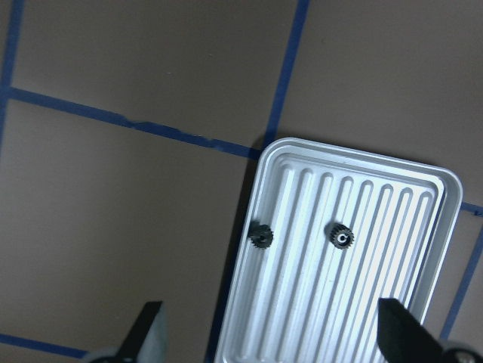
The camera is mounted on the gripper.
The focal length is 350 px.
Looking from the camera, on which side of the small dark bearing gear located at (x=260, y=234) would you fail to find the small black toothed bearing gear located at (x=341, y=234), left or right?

Left.

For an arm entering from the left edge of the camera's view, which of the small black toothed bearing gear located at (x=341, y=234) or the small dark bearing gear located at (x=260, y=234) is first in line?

The small dark bearing gear.

